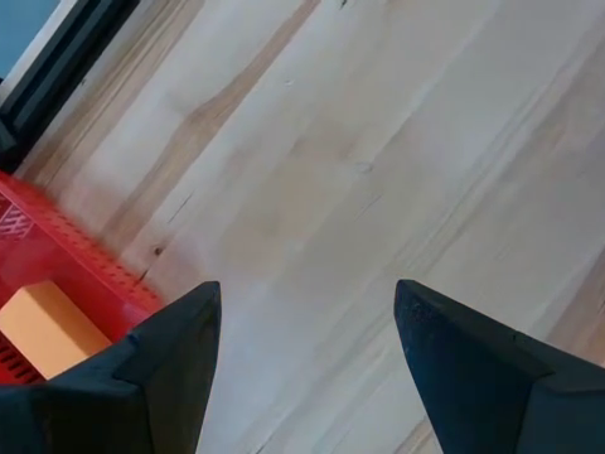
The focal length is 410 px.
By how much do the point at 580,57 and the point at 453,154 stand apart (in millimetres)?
90

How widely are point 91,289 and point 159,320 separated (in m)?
0.209

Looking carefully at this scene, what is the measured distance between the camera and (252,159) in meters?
0.251

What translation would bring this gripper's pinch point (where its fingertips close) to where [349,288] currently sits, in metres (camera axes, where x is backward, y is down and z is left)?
(-0.140, 0.017, -0.025)

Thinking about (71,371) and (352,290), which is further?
(352,290)

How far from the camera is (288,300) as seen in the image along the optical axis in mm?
251

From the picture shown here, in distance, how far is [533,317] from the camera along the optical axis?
0.809 ft

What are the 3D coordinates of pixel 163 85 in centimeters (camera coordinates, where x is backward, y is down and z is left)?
(-25.3, -9.0, 8.8)

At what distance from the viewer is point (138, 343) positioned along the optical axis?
2.68 inches

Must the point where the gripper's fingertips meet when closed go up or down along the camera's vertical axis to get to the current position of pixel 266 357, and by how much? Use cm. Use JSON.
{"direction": "down", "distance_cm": 6.1}

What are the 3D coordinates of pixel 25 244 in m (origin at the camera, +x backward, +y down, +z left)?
(-0.257, 0.011, 0.183)

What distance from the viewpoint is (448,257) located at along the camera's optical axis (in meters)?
0.248

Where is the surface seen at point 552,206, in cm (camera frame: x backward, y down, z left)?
(-24.6, -1.2, -14.5)

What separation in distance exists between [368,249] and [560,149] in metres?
0.124

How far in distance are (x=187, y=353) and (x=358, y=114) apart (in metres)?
0.204

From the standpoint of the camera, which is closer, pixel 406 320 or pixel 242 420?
pixel 406 320

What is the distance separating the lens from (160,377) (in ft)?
0.205

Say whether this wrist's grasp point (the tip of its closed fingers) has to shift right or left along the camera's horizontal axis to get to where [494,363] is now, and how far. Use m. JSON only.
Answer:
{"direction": "right", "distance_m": 0.028}

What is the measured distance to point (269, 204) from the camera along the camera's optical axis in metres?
0.251

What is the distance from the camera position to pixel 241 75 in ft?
0.824

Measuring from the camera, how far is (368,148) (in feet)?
0.817

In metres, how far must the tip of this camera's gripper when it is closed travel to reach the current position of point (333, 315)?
0.145

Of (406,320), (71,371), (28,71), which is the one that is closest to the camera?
(71,371)

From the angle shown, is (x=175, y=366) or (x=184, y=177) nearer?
(x=175, y=366)

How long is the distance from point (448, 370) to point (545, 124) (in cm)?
21.7

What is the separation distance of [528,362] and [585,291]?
0.727ft

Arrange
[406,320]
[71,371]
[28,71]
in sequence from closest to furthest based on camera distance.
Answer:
[71,371] < [406,320] < [28,71]
